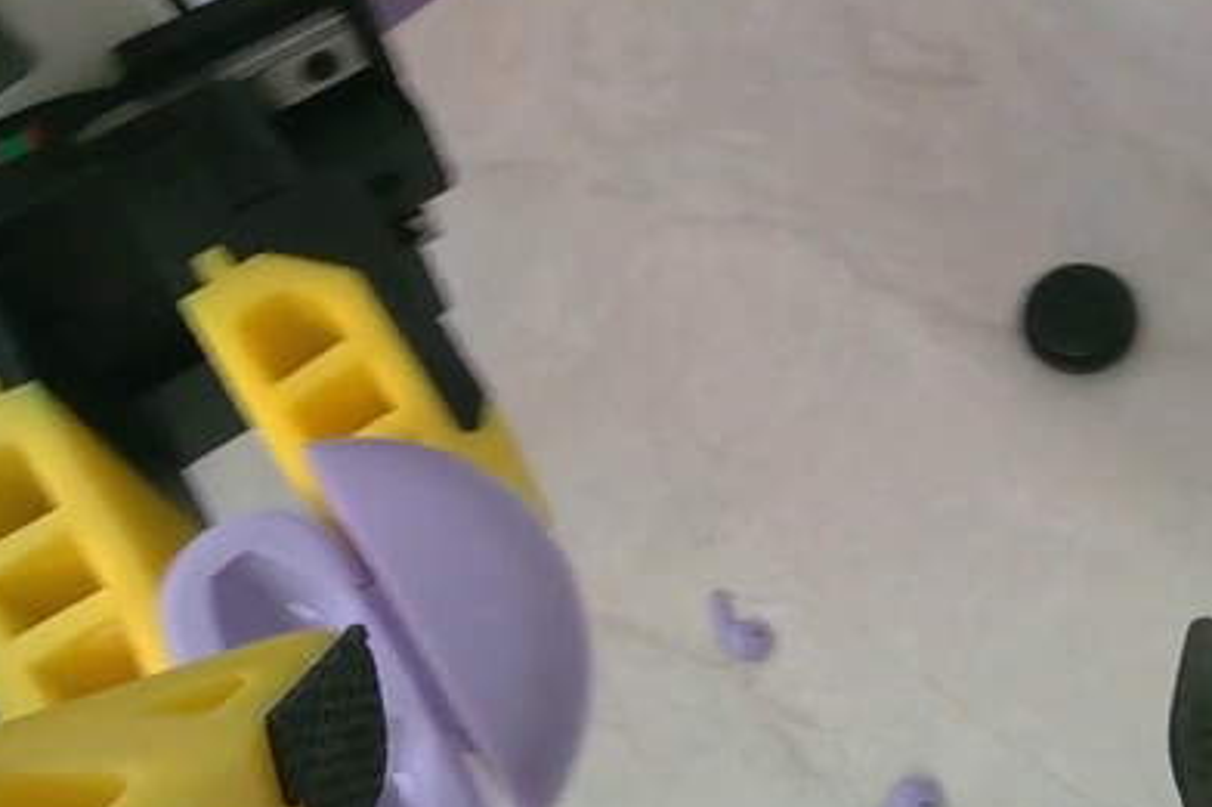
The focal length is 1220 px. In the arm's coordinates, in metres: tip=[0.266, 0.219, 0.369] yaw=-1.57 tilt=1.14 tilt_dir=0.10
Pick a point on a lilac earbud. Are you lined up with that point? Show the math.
Lilac earbud: at (916, 802)
Where the gripper would land if it went straight down: below the image
Offset right in the image ≈ -0.033 m
Offset up in the image ≈ 0.075 m
Image right, in the arm's axes = (cos(yaw), sin(yaw)) = (cos(-1.57), sin(-1.57)) = (0.001, -1.000)
Image up, in the arm's axes = (-sin(yaw), cos(yaw)) = (1.000, 0.001)
Move = offset right · image right + offset up · image up = -0.033 · (0.001, -1.000) + 0.075 · (1.000, 0.001) = (0.075, 0.033) m
Goal = tip + move = (0.266, 0.219) + (0.075, 0.033) = (0.341, 0.252) m
Distance to move = √(0.075² + 0.033²) = 0.082 m
Lined up (within 0.02 m)? 0.082 ≥ 0.02, so no
